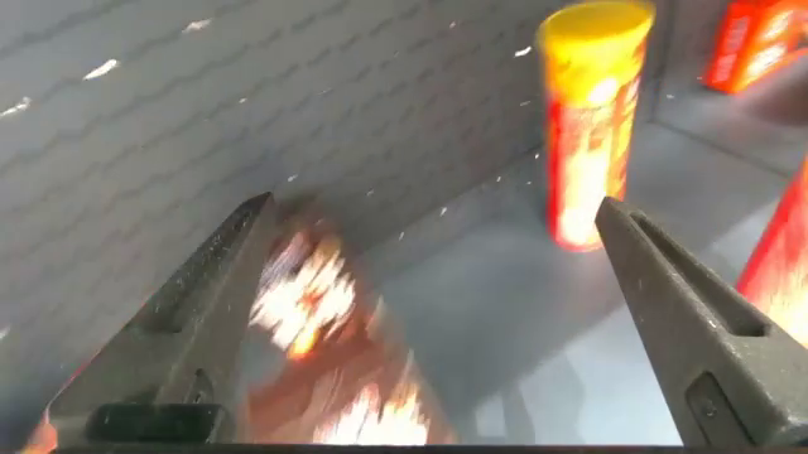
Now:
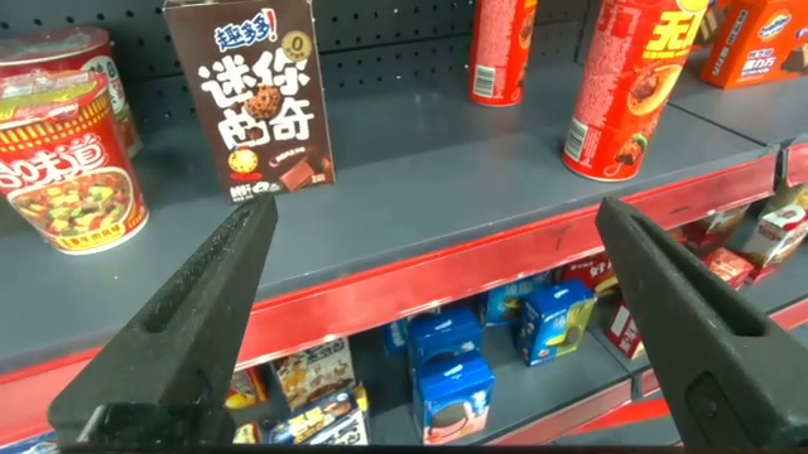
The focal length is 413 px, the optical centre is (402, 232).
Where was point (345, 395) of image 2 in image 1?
out of view
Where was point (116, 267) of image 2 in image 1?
out of view
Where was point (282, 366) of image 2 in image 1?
out of view
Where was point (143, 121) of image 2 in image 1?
hidden
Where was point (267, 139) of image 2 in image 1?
out of view
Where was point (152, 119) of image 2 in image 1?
hidden
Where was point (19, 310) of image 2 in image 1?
out of view
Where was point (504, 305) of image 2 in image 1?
hidden
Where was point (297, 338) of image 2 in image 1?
out of view
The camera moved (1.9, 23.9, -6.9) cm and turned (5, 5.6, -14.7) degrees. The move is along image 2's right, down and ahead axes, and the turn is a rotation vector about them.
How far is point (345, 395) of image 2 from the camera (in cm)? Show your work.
Same point in image 1: out of view, so can't triangulate
Estimated depth ≈ 51.7 cm
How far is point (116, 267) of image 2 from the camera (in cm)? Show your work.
Same point in image 1: out of view, so can't triangulate
Estimated depth ≈ 28.5 cm
